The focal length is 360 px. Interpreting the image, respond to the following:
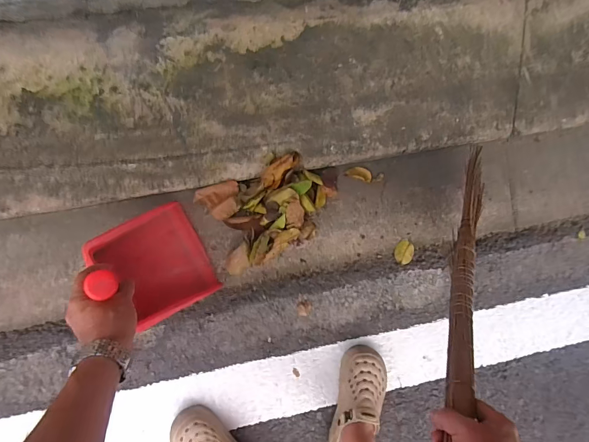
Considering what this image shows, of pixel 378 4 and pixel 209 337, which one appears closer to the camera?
pixel 378 4

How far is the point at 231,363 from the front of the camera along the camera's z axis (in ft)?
2.841

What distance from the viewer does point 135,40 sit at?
699 millimetres

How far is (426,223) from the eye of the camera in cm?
94.8

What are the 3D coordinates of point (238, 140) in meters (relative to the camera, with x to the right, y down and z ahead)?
(-0.125, -0.180, 0.812)

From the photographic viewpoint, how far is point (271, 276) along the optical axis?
2.932 feet

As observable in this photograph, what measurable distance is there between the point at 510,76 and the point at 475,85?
9.0cm

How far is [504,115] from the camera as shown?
904mm

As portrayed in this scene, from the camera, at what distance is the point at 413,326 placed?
0.935m

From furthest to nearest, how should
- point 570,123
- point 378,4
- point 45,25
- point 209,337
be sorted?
1. point 570,123
2. point 209,337
3. point 378,4
4. point 45,25

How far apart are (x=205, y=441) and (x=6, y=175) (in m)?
0.698

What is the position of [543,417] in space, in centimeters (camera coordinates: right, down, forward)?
(66.0, 52.0, 96.5)

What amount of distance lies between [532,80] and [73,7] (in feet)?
3.301

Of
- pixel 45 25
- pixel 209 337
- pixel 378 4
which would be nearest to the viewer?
pixel 45 25

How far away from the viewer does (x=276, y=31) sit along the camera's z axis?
2.425 ft

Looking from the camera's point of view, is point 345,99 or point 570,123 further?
point 570,123

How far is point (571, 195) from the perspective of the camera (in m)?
0.992

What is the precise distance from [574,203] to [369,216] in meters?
0.575

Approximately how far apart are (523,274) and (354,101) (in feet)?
2.104

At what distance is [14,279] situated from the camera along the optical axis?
797 millimetres

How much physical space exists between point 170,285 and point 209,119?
37.4 cm

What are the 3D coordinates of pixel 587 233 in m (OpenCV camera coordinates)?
(0.790, 0.033, 0.981)

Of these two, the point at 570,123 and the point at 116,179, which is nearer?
the point at 116,179
